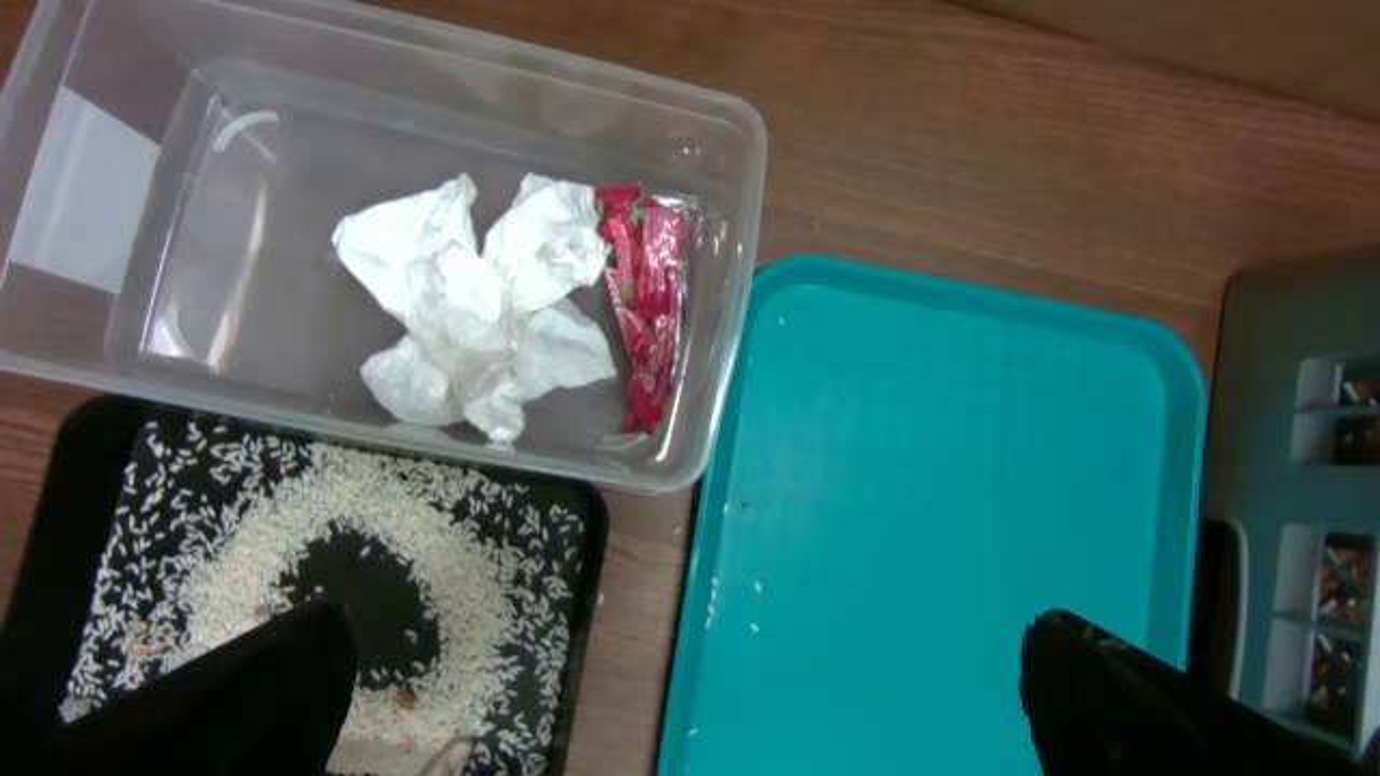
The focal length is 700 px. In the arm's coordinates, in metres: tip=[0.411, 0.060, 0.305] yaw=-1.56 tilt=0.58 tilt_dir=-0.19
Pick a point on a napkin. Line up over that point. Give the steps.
Napkin: at (486, 302)
Where the gripper would land: (618, 511)
Error right in the image ≈ -0.071 m
Error up in the image ≈ 0.108 m
Image right, in the arm's axes = (cos(yaw), sin(yaw)) = (cos(-1.56), sin(-1.56)) = (0.011, -1.000)
Image up, in the arm's axes = (-sin(yaw), cos(yaw)) = (1.000, 0.011)
Move = error right · image right + error up · image up = -0.071 · (0.011, -1.000) + 0.108 · (1.000, 0.011) = (0.107, 0.072) m
New position = tip + move = (0.411, 0.060) + (0.107, 0.072) = (0.518, 0.132) m
Distance to move = √(0.107² + 0.072²) = 0.129 m
Lined up before the move (within 0.02 m)? 0.129 ≥ 0.02, so no
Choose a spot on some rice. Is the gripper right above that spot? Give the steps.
Rice: at (238, 563)
Where the gripper would land: (618, 511)
Error right in the image ≈ -0.202 m
Error up in the image ≈ -0.028 m
Image right, in the arm's axes = (cos(yaw), sin(yaw)) = (cos(-1.56), sin(-1.56)) = (0.011, -1.000)
Image up, in the arm's axes = (-sin(yaw), cos(yaw)) = (1.000, 0.011)
Move = error right · image right + error up · image up = -0.202 · (0.011, -1.000) + (-0.028) · (1.000, 0.011) = (-0.030, 0.202) m
New position = tip + move = (0.411, 0.060) + (-0.030, 0.202) = (0.381, 0.262) m
Distance to move = √((-0.030)² + 0.202²) = 0.204 m
Lined up (within 0.02 m)? 0.204 ≥ 0.02, so no
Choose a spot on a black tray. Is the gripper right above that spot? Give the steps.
Black tray: at (87, 466)
Where the gripper would land: (618, 511)
Error right in the image ≈ -0.277 m
Error up in the image ≈ 0.023 m
Image right, in the arm's axes = (cos(yaw), sin(yaw)) = (cos(-1.56), sin(-1.56)) = (0.011, -1.000)
Image up, in the arm's axes = (-sin(yaw), cos(yaw)) = (1.000, 0.011)
Move = error right · image right + error up · image up = -0.277 · (0.011, -1.000) + 0.023 · (1.000, 0.011) = (0.020, 0.277) m
New position = tip + move = (0.411, 0.060) + (0.020, 0.277) = (0.431, 0.337) m
Distance to move = √(0.020² + 0.277²) = 0.278 m
Lined up (within 0.02 m)? 0.278 ≥ 0.02, so no
